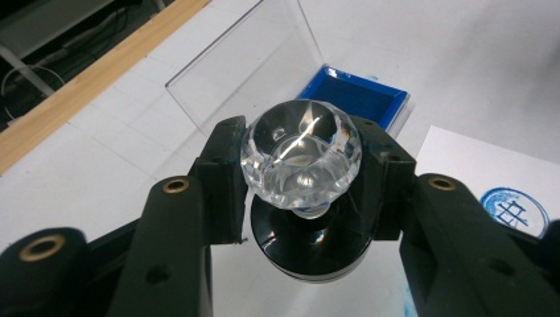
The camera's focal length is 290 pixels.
What depth does the camera see pixel (404, 108) at? I need it in centimetres. Format: JSON Answer: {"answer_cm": 25.7}
Say the depth of pixel (108, 68). I need it in centimetres. Format: JSON Answer: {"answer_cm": 38.9}
Kindly provide the distance between pixel (108, 68) and pixel (532, 77). I need it in centimetres. Format: JSON Answer: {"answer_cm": 48.3}
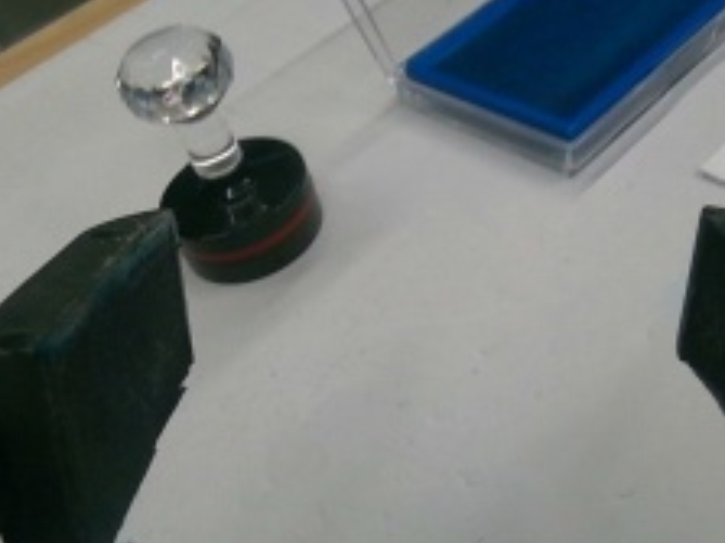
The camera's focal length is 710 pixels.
What depth does the camera see pixel (583, 369) at? I need it in centimetres. Format: JSON Answer: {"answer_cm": 18.6}
Say the depth of pixel (443, 307). I need it in centimetres. Format: JSON Answer: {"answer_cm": 21.3}
Kindly provide the distance between pixel (47, 95) and pixel (583, 369). I need it in centimetres. Format: JSON Answer: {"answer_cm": 31.9}
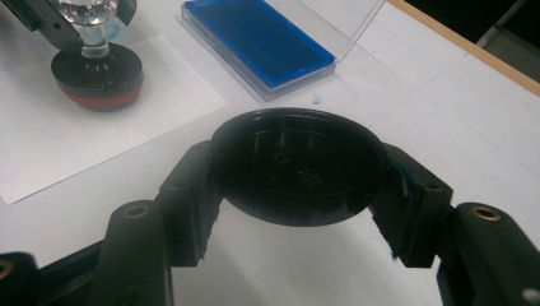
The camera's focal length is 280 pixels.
What depth does the camera see pixel (513, 17) at? I need it in centimetres. Format: JSON Answer: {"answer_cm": 124.2}
Say the depth of pixel (493, 27). I need it in centimetres. Format: JSON Answer: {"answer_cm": 130.4}
Kindly provide the distance between pixel (513, 17) and pixel (475, 123). I need it in centimetres. Format: JSON Answer: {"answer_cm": 143.7}
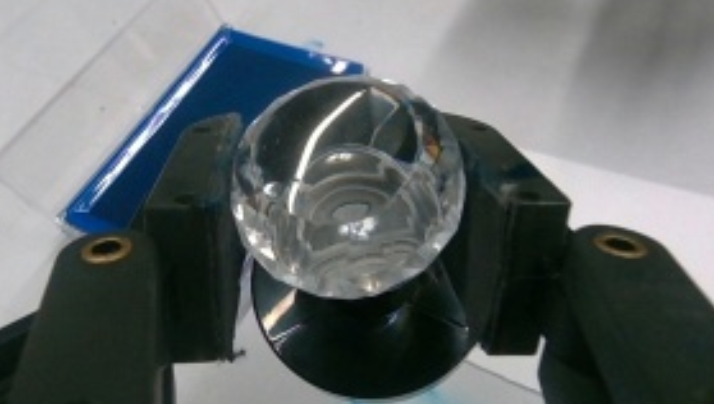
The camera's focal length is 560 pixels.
What depth does the camera see pixel (520, 26) at? I need it in centimetres. Format: JSON Answer: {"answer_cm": 30.5}
Say the depth of pixel (400, 31). I need it in centimetres. Format: JSON Answer: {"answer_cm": 30.7}
Kindly provide the distance between pixel (177, 54) and pixel (705, 111). I need it in centimetres. Format: JSON Answer: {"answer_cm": 26.6}
